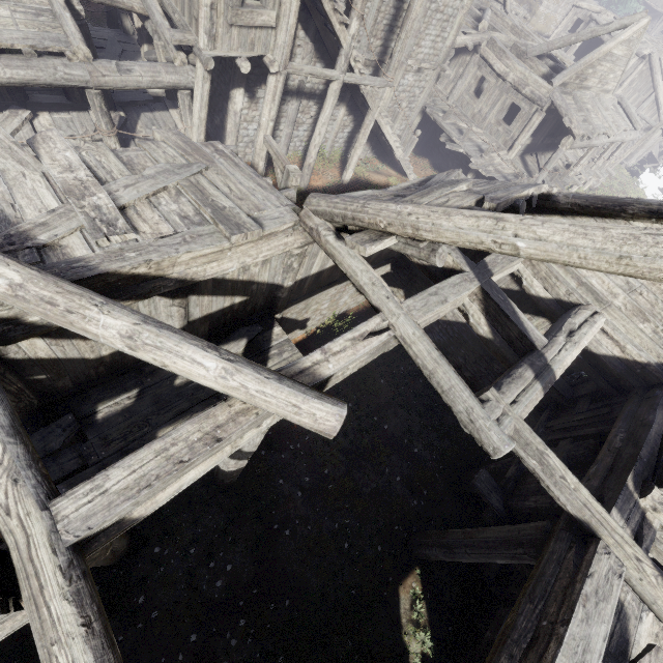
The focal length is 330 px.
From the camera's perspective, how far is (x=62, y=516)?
272cm

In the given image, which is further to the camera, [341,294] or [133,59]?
[133,59]

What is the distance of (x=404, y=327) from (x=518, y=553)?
4.16m

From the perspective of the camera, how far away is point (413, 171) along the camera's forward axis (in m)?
19.5

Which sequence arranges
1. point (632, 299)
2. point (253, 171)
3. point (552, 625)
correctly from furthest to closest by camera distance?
1. point (632, 299)
2. point (253, 171)
3. point (552, 625)

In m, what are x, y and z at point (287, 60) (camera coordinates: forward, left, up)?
(10.04, 1.33, 8.20)

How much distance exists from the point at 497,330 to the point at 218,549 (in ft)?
25.0

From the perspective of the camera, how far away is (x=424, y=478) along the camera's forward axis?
383 inches

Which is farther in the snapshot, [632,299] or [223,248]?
[632,299]

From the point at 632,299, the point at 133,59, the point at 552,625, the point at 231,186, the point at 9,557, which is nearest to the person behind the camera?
the point at 9,557

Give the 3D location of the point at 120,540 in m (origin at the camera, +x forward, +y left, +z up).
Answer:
(5.84, 3.71, -3.68)

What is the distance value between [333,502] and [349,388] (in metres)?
3.21

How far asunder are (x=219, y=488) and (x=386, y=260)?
7.78 metres

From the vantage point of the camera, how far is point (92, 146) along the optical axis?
5.38m

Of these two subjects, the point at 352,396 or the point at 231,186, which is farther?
the point at 352,396

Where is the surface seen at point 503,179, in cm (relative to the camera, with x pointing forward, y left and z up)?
(1633, -850, 748)

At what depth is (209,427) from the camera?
11.3ft

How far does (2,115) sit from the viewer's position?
9258 mm

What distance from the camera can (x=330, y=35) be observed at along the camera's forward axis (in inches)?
476

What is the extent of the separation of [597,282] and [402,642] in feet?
29.6

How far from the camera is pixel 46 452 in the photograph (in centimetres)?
523

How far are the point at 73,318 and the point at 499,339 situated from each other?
649cm

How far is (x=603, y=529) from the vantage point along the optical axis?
433cm
